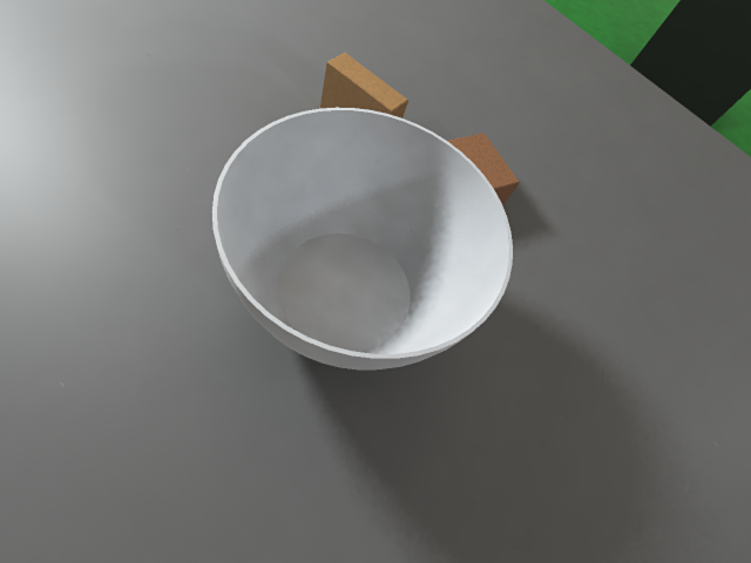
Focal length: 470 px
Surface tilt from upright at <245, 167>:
9 deg
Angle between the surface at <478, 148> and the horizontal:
0 deg
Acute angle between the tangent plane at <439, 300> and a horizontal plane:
61 deg
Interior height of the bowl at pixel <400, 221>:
8.5 centimetres
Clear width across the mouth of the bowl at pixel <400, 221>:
15.8 centimetres
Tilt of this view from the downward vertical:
32 deg
